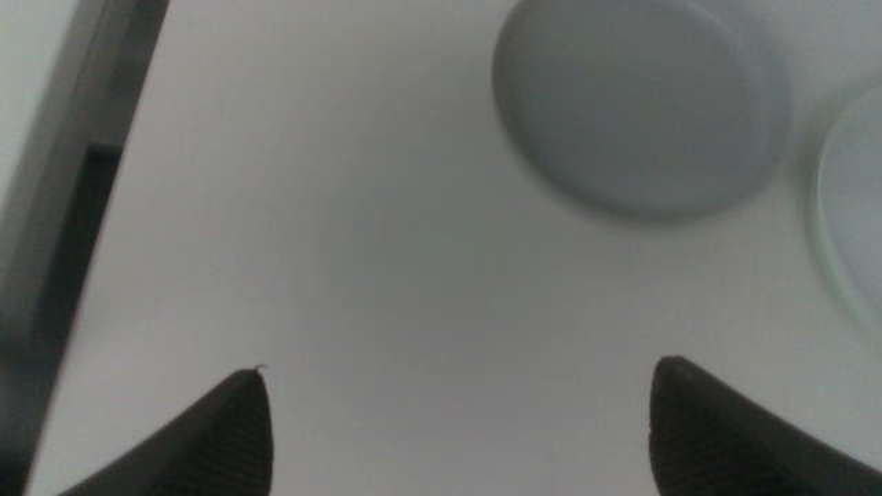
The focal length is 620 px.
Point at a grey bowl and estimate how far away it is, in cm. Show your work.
Position in the image: (641, 102)
Edge pixels: (498, 110), (791, 110)
Apparent span = 791 − 498 = 293 px
Real span ≈ 19.2 cm
Depth = focal length × real span / apparent span = 620 × 19.2 / 293 = 40.6 cm
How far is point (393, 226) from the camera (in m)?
0.366
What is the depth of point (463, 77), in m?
0.406
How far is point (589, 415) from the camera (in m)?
0.335
